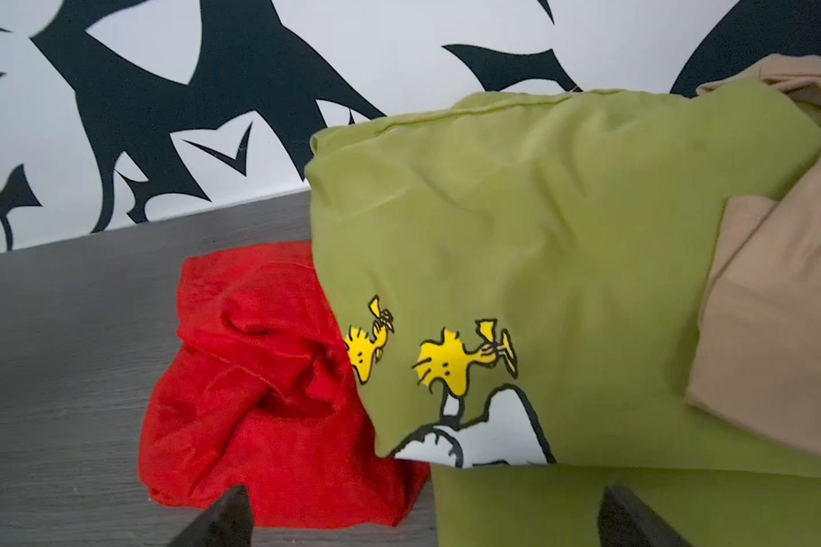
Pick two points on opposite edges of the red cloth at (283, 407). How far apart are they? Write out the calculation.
Real size ~ 16.3 cm
Endpoints: (283, 243), (283, 526)
Size in pixels = 526 - 243 = 283 px
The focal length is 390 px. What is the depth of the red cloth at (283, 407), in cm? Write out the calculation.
Depth = focal length * real size / size in pixels = 390 * 16.3 / 283 = 22.5 cm
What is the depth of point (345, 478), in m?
0.193
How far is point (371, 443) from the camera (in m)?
0.205
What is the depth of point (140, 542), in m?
0.235
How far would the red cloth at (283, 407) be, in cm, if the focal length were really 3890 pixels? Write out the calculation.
Depth = focal length * real size / size in pixels = 3890 * 16.3 / 283 = 224.1 cm
